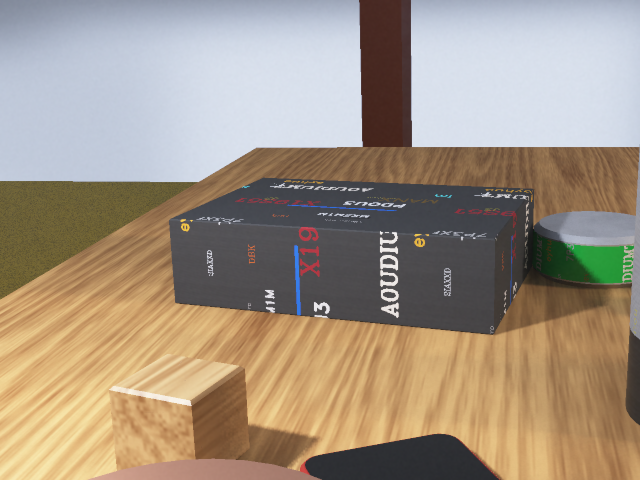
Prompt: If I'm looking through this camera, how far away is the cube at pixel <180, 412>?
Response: About 0.358 metres.

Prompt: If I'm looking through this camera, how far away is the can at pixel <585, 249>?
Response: About 0.595 metres.

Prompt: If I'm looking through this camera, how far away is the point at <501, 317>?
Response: About 0.547 metres.

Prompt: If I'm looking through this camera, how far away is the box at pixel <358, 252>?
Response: About 0.544 metres.

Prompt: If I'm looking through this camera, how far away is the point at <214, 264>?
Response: About 0.583 metres.

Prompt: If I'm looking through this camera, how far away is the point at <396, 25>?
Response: About 2.810 metres.

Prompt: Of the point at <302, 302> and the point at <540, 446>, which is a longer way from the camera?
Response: The point at <302, 302> is deeper.

